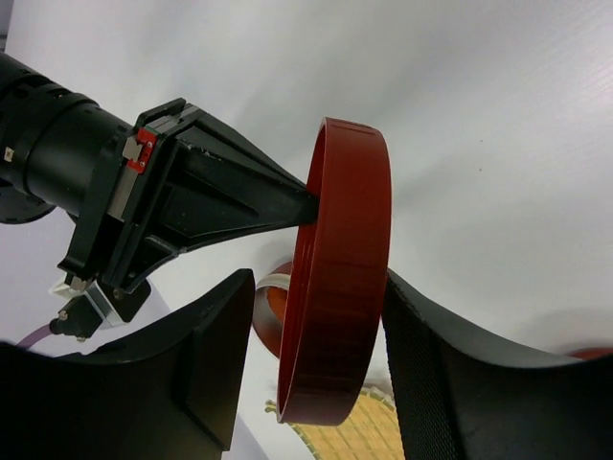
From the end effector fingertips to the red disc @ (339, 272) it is 4.9 centimetres.
